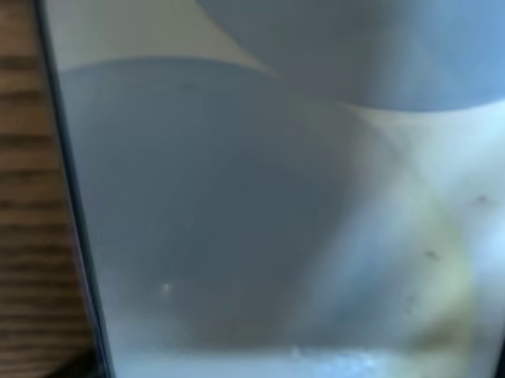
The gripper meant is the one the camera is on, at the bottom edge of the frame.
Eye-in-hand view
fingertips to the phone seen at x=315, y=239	3.6 centimeters.
